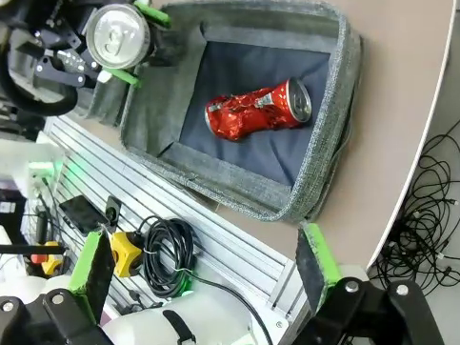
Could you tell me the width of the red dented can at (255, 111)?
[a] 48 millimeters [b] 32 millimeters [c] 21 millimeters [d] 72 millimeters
a
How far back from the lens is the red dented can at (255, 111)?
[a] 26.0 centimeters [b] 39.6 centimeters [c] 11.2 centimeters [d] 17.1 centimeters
b
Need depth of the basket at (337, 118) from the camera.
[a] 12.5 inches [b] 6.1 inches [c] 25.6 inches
a
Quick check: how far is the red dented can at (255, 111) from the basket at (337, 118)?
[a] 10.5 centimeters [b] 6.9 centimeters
a
